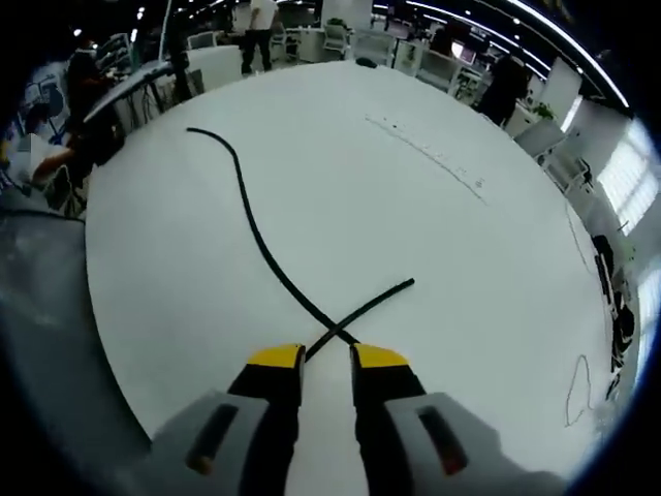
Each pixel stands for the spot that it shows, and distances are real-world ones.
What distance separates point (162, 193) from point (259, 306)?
0.231 metres

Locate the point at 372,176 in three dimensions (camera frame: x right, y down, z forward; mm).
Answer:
(58, -104, 287)

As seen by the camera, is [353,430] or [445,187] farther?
[445,187]

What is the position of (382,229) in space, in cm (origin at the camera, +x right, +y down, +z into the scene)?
(6.0, -2.4, 24.5)

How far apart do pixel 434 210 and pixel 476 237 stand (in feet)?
0.248

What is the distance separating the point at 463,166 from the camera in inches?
13.47

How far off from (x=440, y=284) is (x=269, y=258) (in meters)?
0.186

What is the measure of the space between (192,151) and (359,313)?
0.360m

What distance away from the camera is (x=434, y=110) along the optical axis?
47.7cm

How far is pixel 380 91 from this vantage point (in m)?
0.486

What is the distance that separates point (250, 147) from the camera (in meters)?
0.299

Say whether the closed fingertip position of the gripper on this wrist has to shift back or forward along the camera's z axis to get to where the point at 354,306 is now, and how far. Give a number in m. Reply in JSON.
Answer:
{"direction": "forward", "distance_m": 0.074}

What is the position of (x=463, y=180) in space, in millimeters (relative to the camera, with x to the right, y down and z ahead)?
(233, -124, 319)

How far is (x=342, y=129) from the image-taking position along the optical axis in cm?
34.4

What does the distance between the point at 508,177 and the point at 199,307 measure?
62.6 cm

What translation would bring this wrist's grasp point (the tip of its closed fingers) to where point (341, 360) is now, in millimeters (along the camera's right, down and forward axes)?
(5, 34, 49)

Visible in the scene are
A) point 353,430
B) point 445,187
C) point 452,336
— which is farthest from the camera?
point 445,187

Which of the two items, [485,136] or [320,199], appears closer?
[320,199]

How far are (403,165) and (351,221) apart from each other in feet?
0.487

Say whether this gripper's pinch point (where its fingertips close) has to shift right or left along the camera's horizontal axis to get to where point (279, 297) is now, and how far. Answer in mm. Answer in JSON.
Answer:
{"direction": "left", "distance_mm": 51}

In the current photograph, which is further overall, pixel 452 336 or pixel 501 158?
pixel 501 158

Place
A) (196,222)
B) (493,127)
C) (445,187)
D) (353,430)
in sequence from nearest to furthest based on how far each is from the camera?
(353,430)
(196,222)
(445,187)
(493,127)

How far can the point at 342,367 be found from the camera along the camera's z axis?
0.562 feet

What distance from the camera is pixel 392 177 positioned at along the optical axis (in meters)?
0.292

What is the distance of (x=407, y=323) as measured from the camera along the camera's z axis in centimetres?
19.6

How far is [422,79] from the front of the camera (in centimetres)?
165.8

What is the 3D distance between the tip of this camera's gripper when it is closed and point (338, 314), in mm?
69
